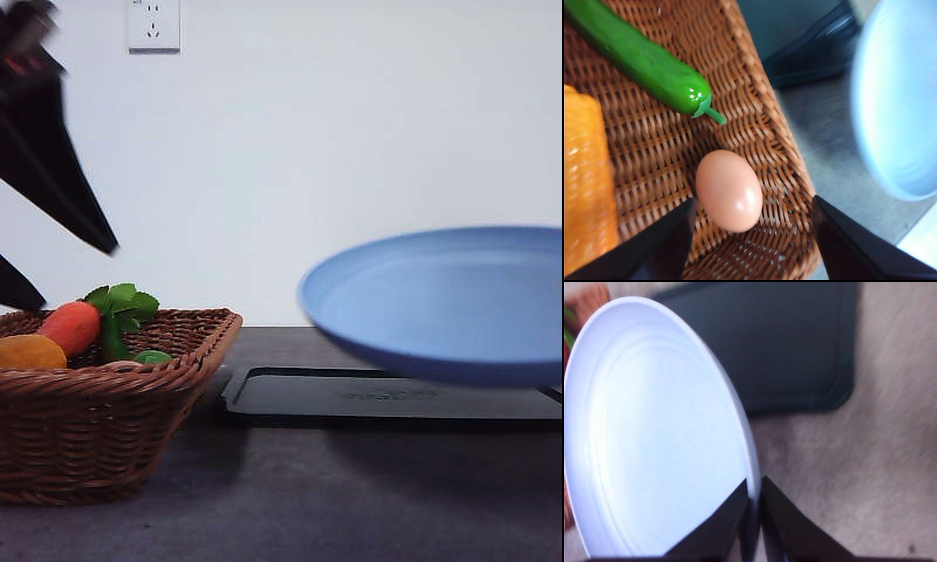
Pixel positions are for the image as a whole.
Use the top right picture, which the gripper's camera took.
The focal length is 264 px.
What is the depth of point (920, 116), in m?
0.31
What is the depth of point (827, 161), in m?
0.30
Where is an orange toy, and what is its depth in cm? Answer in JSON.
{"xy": [584, 187], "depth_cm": 13.2}
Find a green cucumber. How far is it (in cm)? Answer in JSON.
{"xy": [639, 56], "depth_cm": 17.6}
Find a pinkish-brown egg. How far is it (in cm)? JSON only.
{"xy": [729, 191], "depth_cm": 17.6}
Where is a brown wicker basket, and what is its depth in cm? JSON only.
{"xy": [763, 111], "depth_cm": 19.8}
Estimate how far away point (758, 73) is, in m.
0.20
